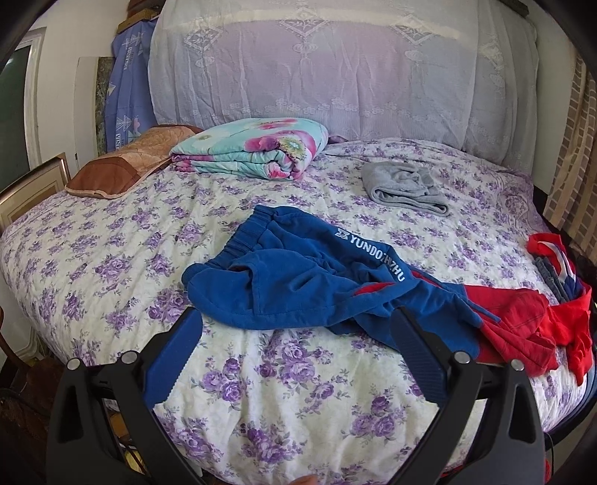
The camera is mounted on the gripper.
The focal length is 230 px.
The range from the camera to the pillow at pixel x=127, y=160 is 53.1 cm.
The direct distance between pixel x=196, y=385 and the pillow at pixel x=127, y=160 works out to 68.2 cm.
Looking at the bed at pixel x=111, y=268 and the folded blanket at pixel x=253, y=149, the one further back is the folded blanket.
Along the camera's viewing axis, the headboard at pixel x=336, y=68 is 69.4 cm out.
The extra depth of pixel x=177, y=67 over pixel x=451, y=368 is 66.5 cm.
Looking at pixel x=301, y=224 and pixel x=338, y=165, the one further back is pixel x=338, y=165.
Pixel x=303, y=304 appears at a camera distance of 23.3 cm.
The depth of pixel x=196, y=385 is 16.8 cm.
